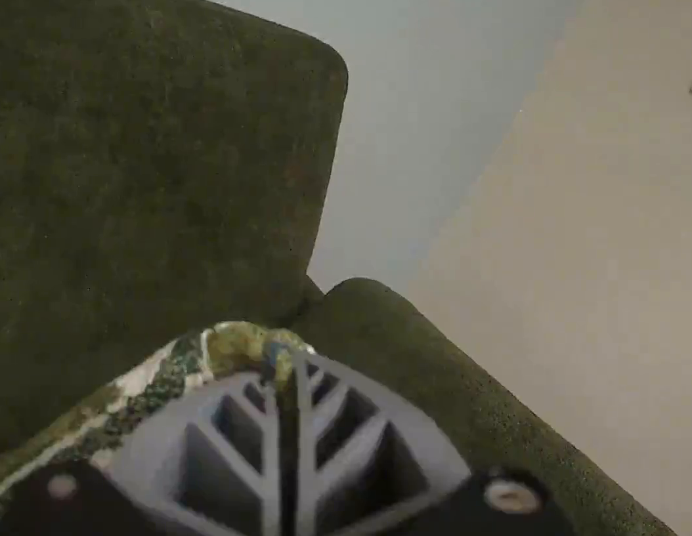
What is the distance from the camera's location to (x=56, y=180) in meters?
0.476

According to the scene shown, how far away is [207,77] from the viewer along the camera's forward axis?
56.3 centimetres

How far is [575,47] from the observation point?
150.2cm

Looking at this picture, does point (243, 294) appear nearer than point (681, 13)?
Yes

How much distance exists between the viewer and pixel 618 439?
57.15 inches

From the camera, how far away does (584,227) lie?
4.933ft

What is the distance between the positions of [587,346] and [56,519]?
1550mm

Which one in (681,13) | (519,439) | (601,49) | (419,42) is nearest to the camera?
(519,439)

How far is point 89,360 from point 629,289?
1.236 metres

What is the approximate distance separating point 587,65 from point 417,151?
0.467 meters

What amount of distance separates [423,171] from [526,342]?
0.488m

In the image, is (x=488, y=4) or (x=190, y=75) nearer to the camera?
(x=190, y=75)

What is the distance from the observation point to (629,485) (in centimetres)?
142.1

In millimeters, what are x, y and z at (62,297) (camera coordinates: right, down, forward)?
(-230, 28, 504)

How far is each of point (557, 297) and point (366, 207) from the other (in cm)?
50.5

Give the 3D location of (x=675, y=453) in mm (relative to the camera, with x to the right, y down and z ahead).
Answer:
(699, 399, 1366)

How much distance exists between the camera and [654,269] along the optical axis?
4.602 feet

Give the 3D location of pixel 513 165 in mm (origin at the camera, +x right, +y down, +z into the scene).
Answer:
(427, -250, 1609)

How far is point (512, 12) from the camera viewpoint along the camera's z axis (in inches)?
52.40

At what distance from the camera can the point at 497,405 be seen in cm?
57.0

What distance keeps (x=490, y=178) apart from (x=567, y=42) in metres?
0.385

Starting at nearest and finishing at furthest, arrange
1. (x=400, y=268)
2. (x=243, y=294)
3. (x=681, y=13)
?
(x=243, y=294) < (x=681, y=13) < (x=400, y=268)
